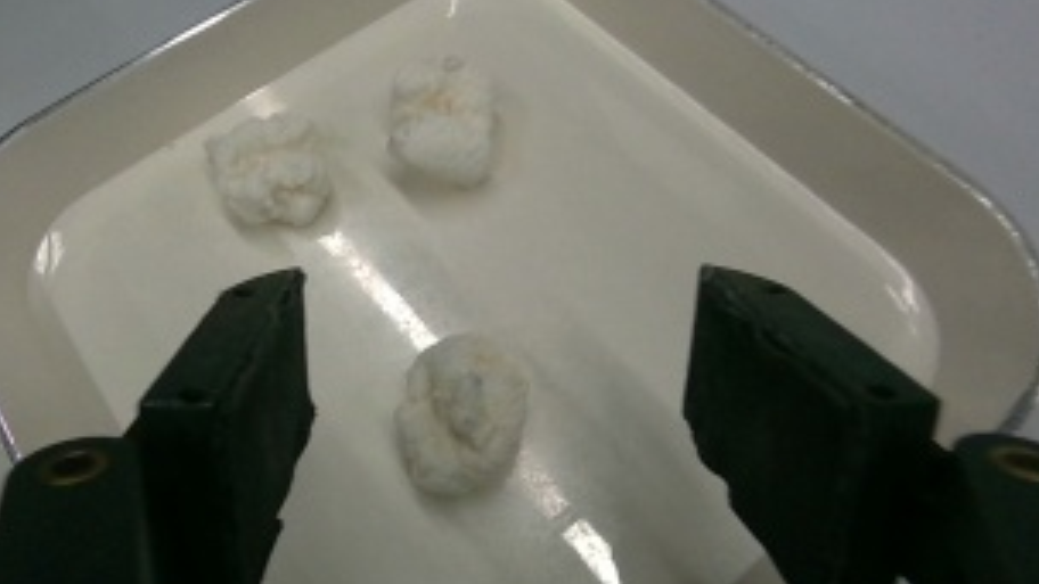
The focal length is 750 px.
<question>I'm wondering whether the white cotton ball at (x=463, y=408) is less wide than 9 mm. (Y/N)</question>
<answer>N</answer>
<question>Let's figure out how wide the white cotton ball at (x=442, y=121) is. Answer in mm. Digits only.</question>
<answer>20</answer>
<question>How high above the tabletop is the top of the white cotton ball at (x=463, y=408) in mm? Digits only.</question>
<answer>17</answer>
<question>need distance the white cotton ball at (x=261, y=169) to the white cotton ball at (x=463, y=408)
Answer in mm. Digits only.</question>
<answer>61</answer>
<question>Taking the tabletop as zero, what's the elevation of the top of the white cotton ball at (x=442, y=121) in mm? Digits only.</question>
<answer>17</answer>
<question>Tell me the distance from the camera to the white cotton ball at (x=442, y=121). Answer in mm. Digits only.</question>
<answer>141</answer>
